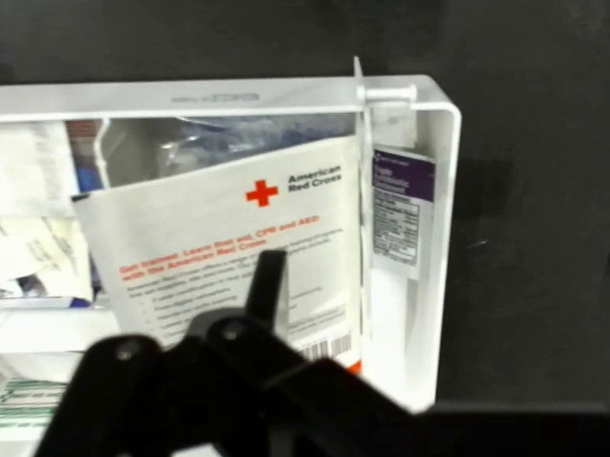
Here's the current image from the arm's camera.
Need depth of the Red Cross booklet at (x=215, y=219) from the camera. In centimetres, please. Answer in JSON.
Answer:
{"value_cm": 20.9}
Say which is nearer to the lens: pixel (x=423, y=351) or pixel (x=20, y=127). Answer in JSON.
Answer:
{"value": "pixel (x=20, y=127)"}
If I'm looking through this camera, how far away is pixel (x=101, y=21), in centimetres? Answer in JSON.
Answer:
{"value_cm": 22.0}
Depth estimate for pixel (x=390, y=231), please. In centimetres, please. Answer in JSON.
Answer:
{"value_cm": 25.1}
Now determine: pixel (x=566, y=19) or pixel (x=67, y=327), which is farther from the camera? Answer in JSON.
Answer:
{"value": "pixel (x=67, y=327)"}
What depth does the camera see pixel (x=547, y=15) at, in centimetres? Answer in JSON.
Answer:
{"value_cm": 21.0}
